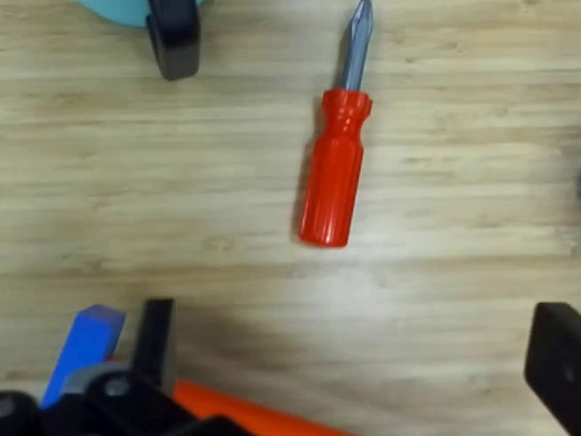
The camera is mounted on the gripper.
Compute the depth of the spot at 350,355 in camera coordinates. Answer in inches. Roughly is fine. 13
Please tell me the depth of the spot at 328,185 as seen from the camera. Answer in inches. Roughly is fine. 13
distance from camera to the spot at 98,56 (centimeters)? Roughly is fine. 33
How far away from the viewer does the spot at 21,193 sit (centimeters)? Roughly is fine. 32
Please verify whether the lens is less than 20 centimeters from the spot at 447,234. no
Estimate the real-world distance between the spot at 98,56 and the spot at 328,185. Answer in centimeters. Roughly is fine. 13
